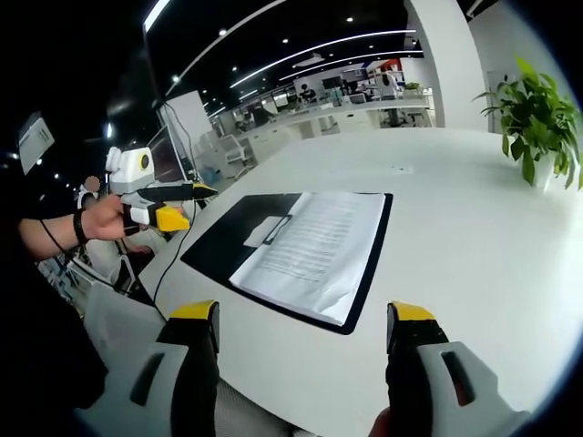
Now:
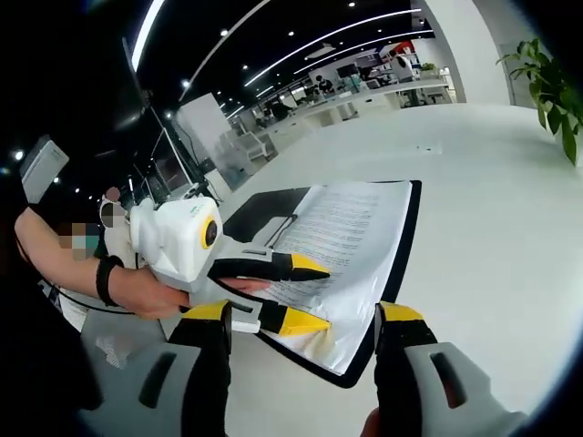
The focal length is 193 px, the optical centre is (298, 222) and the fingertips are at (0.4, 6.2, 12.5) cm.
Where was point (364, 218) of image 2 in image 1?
[347, 222]
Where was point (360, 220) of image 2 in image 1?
[343, 223]
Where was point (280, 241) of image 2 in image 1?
[279, 236]
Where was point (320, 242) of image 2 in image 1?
[313, 237]
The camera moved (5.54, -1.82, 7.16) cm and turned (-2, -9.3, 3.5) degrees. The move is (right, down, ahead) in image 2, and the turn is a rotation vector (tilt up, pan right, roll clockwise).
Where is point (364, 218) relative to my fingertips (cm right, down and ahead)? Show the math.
Match in image 1: (347, 222)
Lens distortion: too large to triangulate
Depth by eye ≈ 26.8 cm
Right of the camera ≈ 9.6 cm
Down from the camera ≈ -0.5 cm
Offset = (right, down, depth) − fingertips = (9.6, -0.5, 26.8) − (0.4, 6.2, 12.5) = (9.2, -6.7, 14.3) cm
Would closing now pinch that exact spot? no
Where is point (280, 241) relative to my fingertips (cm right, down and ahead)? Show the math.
Match in image 1: (279, 236)
Lens distortion: small
Corrected for the turn = (279, 236) rotated by (2, 9.3, -3.5) degrees = (311, 229)
Disparity in x = 311 − 280 = 31 px
Pixels from centre = 311 − 298 = 13 px
Depth = (focal length × move right − pixels from centre × move ahead) / disparity = (193 × 5.54 − 13 × 7.16) / 31 = (1069.22 − 93.08) / 31 = 976.14 / 31 = 31.5 cm
Right of the camera ≈ -3.1 cm
Down from the camera ≈ 3.1 cm
Offset = (right, down, depth) − fingertips = (-3.1, 3.1, 31.5) − (0.4, 6.2, 12.5) = (-3.5, -3.1, 19.0) cm
Would closing now pinch that exact spot? no
